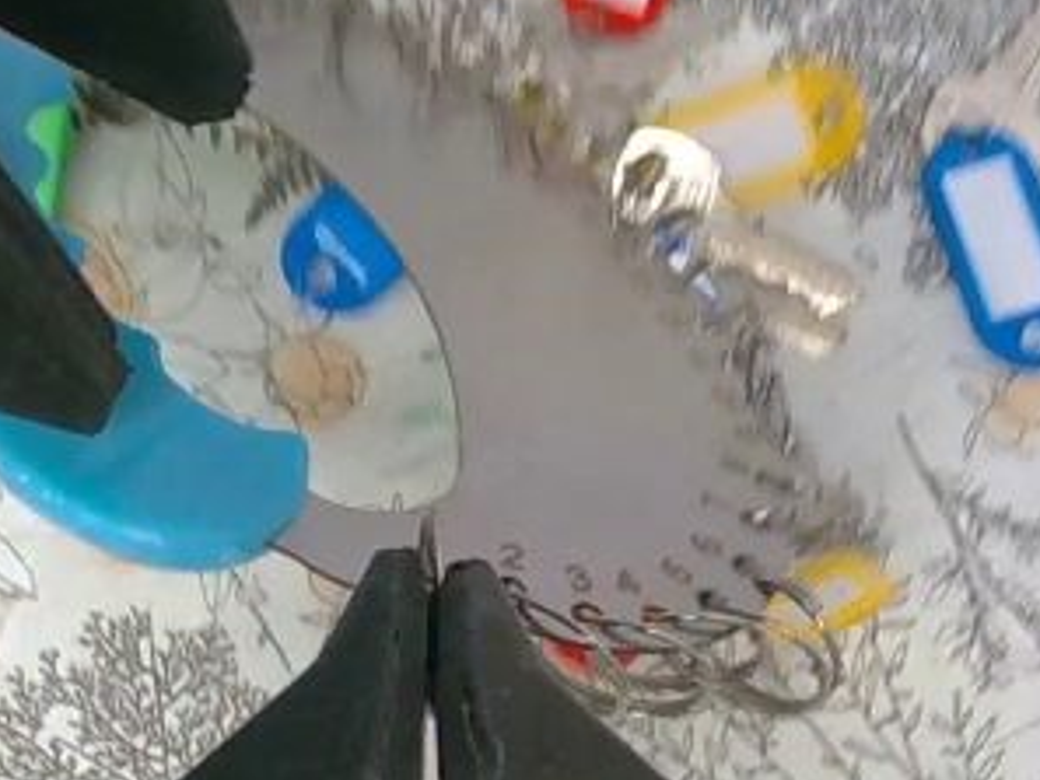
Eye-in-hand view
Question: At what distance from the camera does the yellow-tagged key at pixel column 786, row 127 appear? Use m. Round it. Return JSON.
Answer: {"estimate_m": 0.27}

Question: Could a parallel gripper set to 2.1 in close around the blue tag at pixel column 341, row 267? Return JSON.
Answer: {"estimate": true}

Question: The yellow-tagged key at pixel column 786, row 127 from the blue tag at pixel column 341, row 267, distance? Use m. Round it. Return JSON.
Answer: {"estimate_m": 0.09}

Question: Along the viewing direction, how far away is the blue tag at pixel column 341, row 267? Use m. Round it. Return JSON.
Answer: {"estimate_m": 0.27}

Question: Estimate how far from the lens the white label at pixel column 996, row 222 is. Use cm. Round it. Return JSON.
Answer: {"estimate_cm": 26}

